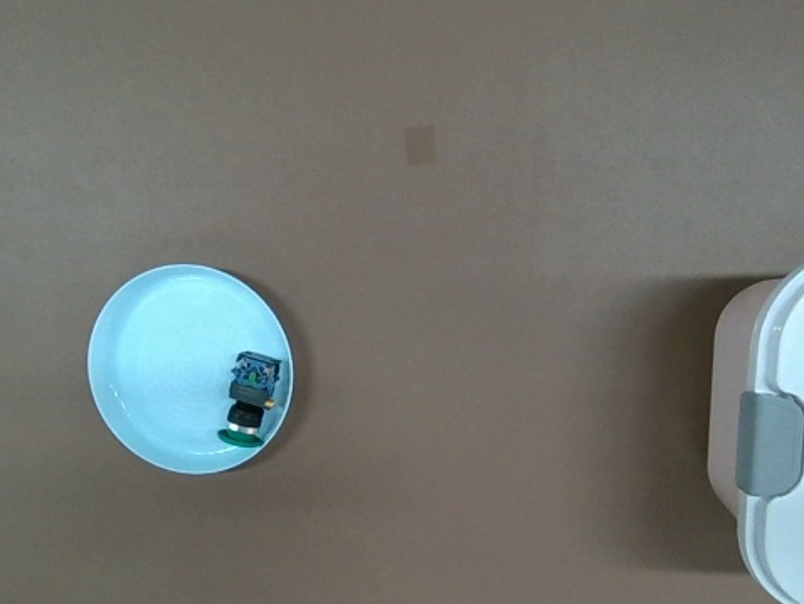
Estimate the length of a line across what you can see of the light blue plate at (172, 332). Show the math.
Actual size ≈ 18.2 cm
Opposite edges: (119, 439), (261, 297)
Apparent size = √((261 − 119)² + (439 − 297)²) = 201 px
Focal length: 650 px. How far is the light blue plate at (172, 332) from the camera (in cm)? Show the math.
Depth = focal length × actual size / apparent size = 650 × 18.2 / 201 = 58.9 cm
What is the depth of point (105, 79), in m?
0.548
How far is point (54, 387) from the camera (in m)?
0.598
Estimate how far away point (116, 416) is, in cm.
58.4
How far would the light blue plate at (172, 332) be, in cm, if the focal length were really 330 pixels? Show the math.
Depth = focal length × actual size / apparent size = 330 × 18.2 / 201 = 29.9 cm
